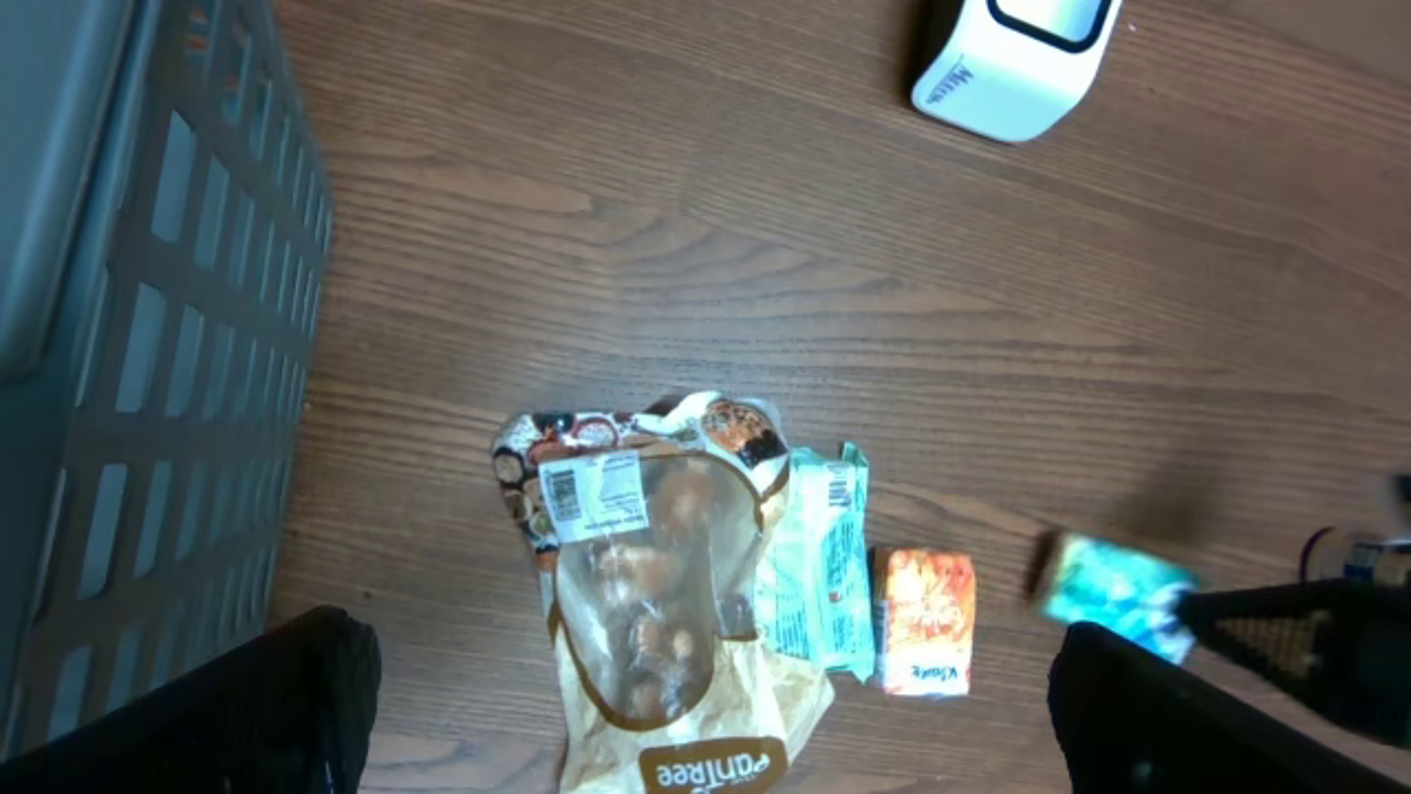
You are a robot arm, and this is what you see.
Operator: Which object is smaller, the teal packet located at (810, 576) or the white barcode label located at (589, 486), in terms of real physical size?
Robot: the white barcode label
Operator: If the teal packet were picked up and set down at the white barcode label, which way would it have moved across the image: left or right?
Robot: left
